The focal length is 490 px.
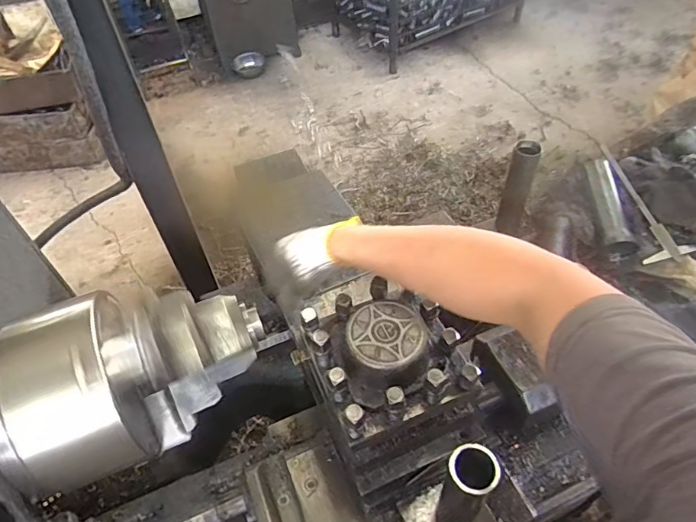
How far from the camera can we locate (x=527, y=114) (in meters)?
2.297

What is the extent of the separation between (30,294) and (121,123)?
0.351 metres

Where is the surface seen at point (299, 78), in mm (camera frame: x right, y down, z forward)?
(-271, -1017, 2722)

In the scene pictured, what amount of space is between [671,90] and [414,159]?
1.169 meters

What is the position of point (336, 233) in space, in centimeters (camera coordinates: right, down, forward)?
(-1.2, -2.9, 52.7)

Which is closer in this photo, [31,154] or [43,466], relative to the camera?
[43,466]

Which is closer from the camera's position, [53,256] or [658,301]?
[658,301]

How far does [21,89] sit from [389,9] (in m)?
1.755

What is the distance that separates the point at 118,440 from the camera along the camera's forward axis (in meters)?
0.494

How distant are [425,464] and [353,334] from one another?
180 millimetres

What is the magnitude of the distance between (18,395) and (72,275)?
1.660m

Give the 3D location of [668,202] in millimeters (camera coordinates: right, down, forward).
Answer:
(557, -101, 844)

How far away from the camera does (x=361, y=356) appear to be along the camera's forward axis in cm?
48.2

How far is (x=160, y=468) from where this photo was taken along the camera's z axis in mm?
768

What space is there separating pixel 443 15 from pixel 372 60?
0.442 meters

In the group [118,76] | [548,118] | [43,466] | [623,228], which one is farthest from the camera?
[548,118]

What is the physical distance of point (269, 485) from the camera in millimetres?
618

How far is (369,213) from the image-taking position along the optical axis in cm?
203.8

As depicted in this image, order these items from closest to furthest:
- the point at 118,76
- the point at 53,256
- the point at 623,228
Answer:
1. the point at 623,228
2. the point at 118,76
3. the point at 53,256

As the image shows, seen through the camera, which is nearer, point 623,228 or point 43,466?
point 43,466

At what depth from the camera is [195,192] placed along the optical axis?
8.064 ft

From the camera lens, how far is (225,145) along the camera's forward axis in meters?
2.369

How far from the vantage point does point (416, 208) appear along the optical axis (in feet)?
6.412
